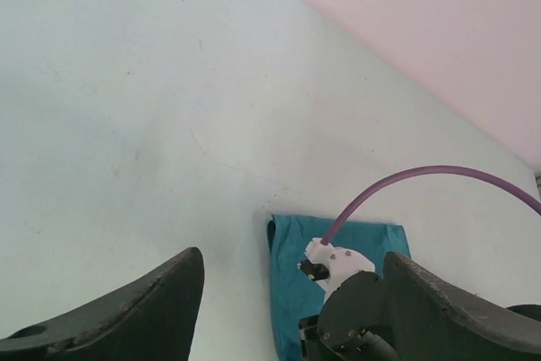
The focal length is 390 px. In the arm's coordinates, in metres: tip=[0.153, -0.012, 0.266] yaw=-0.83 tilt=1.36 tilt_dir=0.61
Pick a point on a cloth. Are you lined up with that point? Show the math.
Cloth: pixel (373, 239)
Going straight down, the gripper lands at: (136, 341)
Gap right in the picture: about 0.301 m
Gap up in the picture: about 0.163 m
Picture right, in the arm's axes = (cos(yaw), sin(yaw)) = (cos(-0.83), sin(-0.83)) = (0.675, -0.738)
Picture up, in the arm's axes = (-sin(yaw), cos(yaw)) = (0.738, 0.675)
Move = gap right * picture right + gap up * picture up = 0.301 * (0.675, -0.738) + 0.163 * (0.738, 0.675) = (0.323, -0.112) m
New position = tip + move = (0.153, -0.012) + (0.323, -0.112) = (0.476, -0.124) m
Distance to move = sqrt(0.323^2 + (-0.112)^2) = 0.342 m
Lined up (within 0.02 m)? 0.342 >= 0.02, so no
